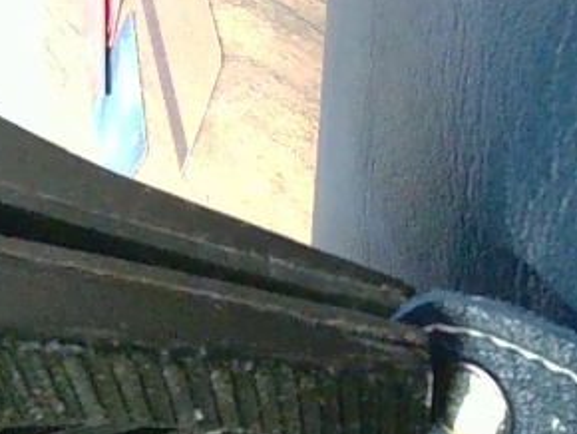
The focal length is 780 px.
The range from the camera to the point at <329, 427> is 3 in.
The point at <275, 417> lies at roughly 3 in from the camera.
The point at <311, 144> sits 6 in from the camera.
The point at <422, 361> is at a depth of 3 in.
